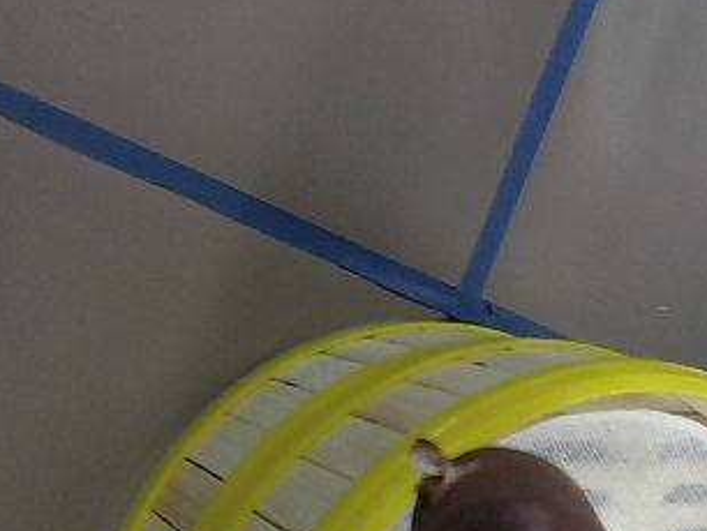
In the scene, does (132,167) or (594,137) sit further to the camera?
(594,137)

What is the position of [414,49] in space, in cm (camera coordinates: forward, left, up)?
(37.7, -2.2, 7.6)

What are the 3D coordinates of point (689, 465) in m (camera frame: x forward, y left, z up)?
(0.316, -0.101, -0.060)

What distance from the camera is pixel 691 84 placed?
1.412 feet

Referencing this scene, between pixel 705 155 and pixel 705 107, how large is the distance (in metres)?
0.020

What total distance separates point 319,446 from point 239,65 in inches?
5.36

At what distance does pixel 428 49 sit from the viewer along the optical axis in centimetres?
38.0

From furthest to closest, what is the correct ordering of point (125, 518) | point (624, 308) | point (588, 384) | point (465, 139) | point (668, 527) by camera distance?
point (624, 308) > point (465, 139) > point (125, 518) > point (668, 527) > point (588, 384)

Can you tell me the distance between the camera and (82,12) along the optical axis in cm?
33.0

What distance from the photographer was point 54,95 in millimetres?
327

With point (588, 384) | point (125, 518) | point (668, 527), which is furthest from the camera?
point (125, 518)

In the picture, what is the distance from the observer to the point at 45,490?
0.328 m

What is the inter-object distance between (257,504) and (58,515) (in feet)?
0.277

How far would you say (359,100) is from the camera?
1.210 feet

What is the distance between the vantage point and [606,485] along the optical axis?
0.994 feet

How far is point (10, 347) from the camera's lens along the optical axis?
0.324 m

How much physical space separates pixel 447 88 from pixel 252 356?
0.389ft

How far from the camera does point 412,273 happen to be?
0.379m

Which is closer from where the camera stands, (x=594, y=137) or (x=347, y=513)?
(x=347, y=513)

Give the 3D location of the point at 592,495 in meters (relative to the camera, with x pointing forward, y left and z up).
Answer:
(0.300, -0.068, -0.066)
